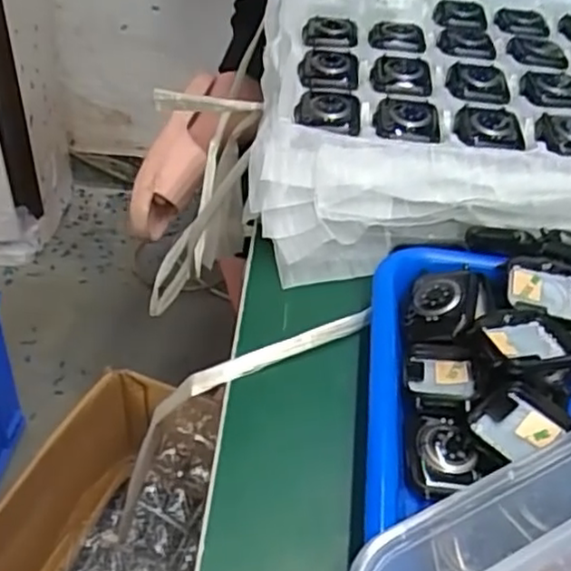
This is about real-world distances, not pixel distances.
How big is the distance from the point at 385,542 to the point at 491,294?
0.662ft

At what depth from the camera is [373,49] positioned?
459mm

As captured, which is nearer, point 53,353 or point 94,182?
point 53,353

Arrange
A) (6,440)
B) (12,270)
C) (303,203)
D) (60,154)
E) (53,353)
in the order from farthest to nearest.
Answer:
(60,154), (12,270), (53,353), (6,440), (303,203)

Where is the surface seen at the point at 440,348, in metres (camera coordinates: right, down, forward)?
(0.078, 0.032, 0.348)

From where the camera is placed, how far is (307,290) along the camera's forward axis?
0.39 m

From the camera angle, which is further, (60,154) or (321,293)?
(60,154)

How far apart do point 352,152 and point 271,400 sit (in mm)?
145

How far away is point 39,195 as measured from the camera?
4.699 feet

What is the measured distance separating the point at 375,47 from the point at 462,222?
0.14 metres

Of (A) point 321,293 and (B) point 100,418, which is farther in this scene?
(B) point 100,418

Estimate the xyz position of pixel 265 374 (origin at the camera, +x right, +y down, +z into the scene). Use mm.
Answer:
(-10, 45, 348)

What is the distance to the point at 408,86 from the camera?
16.87 inches

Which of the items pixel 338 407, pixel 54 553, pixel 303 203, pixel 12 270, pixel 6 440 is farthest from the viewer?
pixel 12 270

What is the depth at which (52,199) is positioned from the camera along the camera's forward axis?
4.852 ft

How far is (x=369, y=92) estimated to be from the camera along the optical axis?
43.1 centimetres

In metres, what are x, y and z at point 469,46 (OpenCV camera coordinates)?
(0.123, -0.160, 0.464)

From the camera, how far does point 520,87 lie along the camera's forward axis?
439 mm

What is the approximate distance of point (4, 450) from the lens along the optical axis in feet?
3.63

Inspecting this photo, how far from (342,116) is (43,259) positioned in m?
1.20

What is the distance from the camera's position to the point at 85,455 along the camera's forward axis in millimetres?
993

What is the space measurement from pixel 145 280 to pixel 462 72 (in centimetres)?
108.2

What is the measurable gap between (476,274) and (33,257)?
1.27 metres
